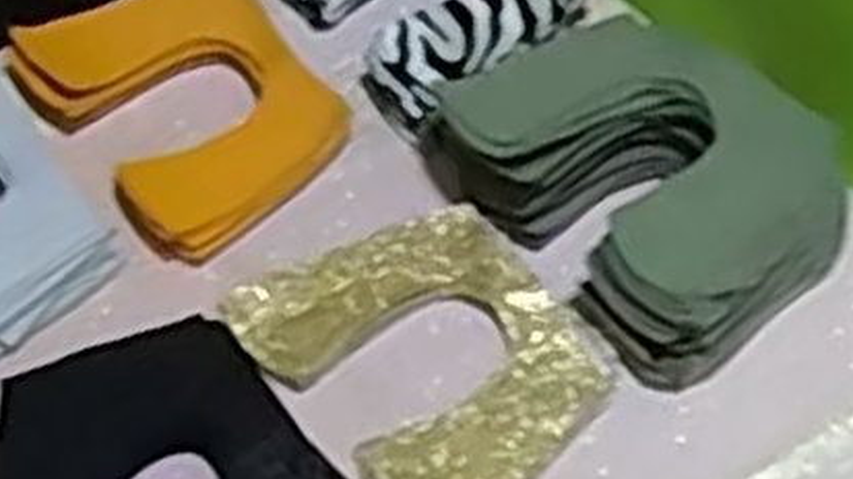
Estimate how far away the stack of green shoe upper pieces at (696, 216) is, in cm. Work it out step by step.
Endpoints: (518, 52), (781, 312)
Physical span ≈ 17.9 cm
Apparent span = √((781 − 518)² + (312 − 52)²) = 370 px
Focal length ≈ 1610 px
Depth = focal length × physical span ÷ apparent span = 1610 × 17.9 ÷ 370 = 77.9 cm
